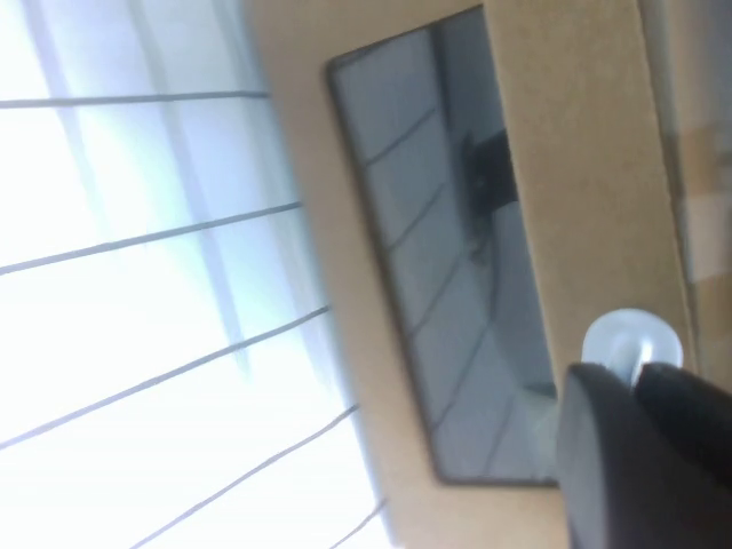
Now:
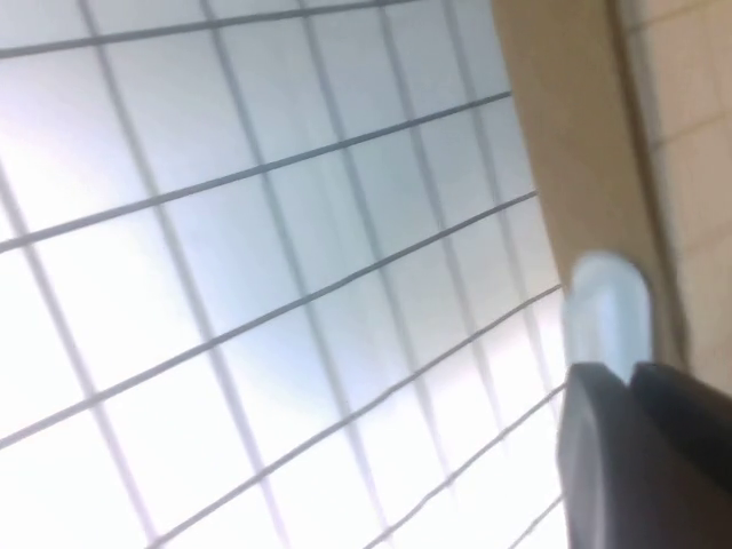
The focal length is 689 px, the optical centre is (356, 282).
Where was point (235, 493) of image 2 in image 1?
out of view
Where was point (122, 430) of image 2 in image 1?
out of view
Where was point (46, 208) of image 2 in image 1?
out of view
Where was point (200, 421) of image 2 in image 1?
out of view
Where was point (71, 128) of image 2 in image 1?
out of view
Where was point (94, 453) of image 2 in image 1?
out of view
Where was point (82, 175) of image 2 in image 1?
out of view
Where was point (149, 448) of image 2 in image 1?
out of view
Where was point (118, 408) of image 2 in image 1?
out of view
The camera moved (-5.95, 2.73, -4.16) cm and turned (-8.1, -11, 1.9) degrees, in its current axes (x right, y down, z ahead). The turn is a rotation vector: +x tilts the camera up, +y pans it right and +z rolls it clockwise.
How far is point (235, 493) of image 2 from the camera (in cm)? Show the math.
In image 1: out of view, so can't triangulate
Depth ~ 32.8 cm
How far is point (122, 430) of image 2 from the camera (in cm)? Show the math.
In image 1: out of view, so can't triangulate
Depth ~ 29.7 cm
